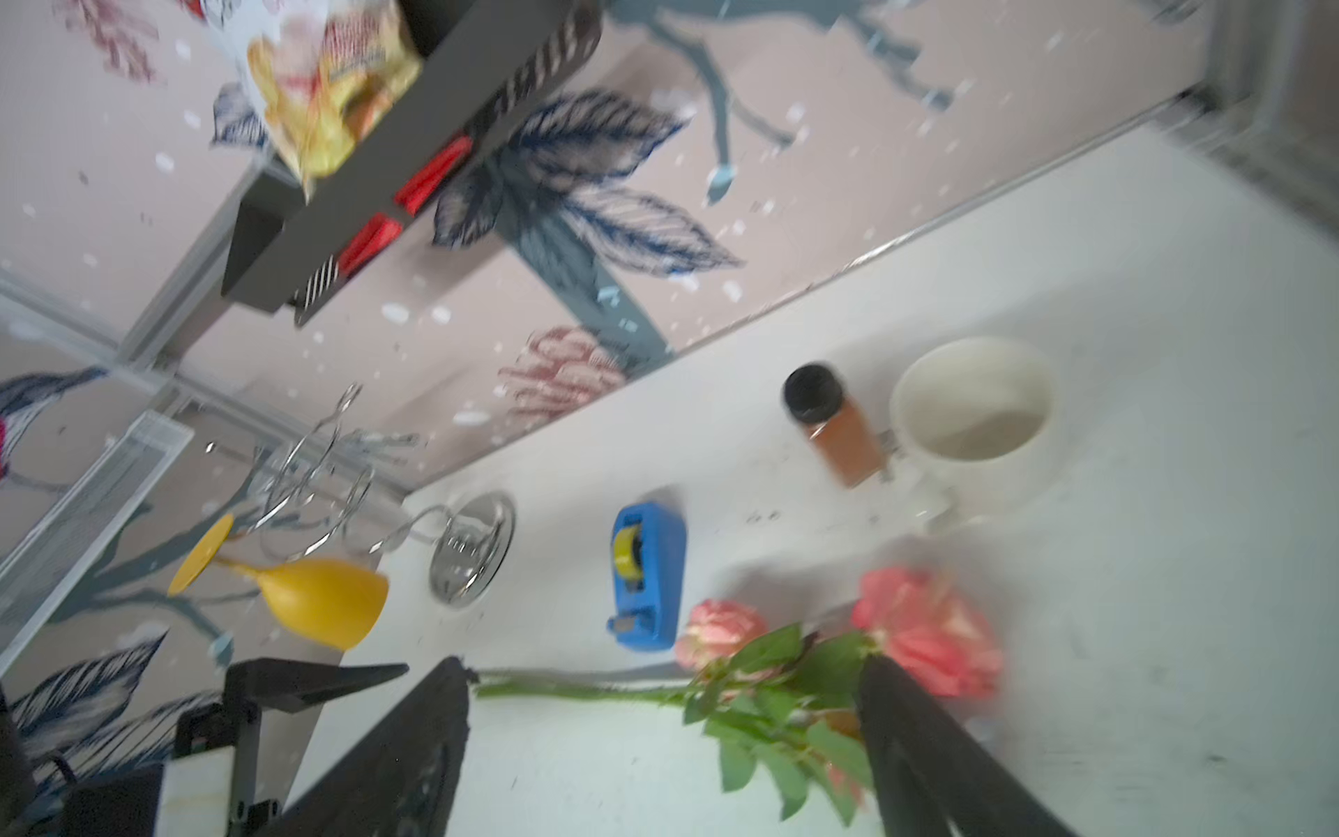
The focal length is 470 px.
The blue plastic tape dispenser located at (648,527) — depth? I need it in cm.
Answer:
43.4 cm
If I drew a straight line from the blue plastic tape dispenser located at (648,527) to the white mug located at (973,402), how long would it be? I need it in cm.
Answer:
27.3 cm
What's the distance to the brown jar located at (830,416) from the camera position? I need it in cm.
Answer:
32.8 cm
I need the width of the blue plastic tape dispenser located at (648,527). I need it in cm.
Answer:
6.4 cm
